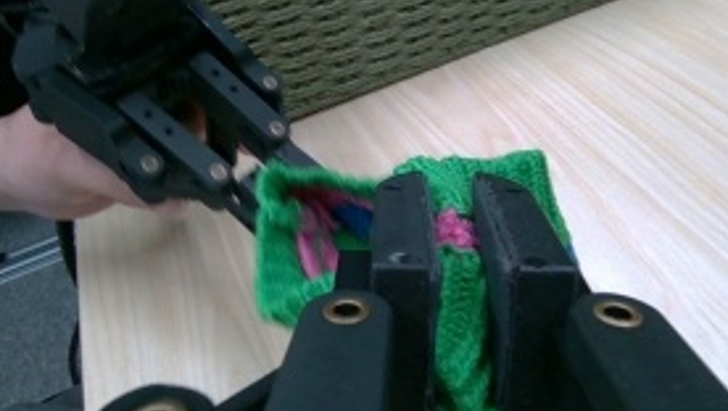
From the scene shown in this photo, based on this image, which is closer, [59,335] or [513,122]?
[513,122]

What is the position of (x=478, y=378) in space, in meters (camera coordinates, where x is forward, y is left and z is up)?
(0.084, -0.017, -0.025)

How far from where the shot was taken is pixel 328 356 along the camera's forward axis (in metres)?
0.061

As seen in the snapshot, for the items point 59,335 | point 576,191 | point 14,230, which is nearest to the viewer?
point 576,191

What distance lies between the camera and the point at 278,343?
0.273 metres

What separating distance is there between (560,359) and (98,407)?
25.4 cm

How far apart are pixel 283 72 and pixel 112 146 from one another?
182 mm

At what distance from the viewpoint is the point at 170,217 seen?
1.136 ft

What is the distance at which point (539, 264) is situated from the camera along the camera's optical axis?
0.076m

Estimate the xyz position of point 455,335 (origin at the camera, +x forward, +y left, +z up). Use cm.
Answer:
(8.6, -1.4, -1.9)

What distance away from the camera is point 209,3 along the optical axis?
32.1 cm

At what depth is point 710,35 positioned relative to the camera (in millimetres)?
370

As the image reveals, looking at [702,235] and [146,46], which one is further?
[702,235]

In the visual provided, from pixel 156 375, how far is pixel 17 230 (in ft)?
4.241

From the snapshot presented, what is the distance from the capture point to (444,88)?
1.256 ft

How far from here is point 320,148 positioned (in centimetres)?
36.4

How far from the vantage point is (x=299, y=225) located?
0.559 ft

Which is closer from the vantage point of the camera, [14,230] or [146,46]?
[146,46]

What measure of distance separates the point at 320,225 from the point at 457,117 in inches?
8.26

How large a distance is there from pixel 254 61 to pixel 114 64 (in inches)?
1.98

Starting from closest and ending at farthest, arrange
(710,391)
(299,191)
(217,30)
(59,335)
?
(710,391) < (299,191) < (217,30) < (59,335)

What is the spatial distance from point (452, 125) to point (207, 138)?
6.55 inches

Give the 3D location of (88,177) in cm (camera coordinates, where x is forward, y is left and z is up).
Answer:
(23.7, 11.2, 1.1)
